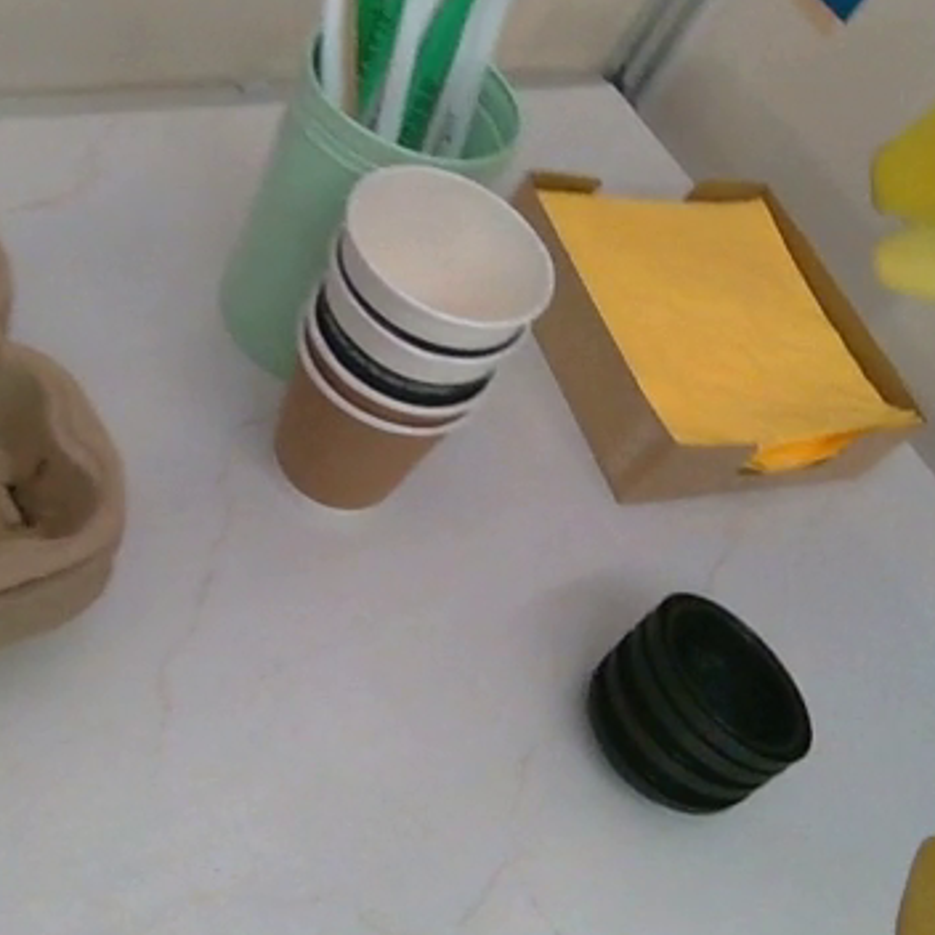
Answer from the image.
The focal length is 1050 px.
Q: Give me the width of the cup at (x=444, y=261), please.
A: 88mm
Q: What's the range from the camera to the cup at (x=444, y=261)?
A: 434mm
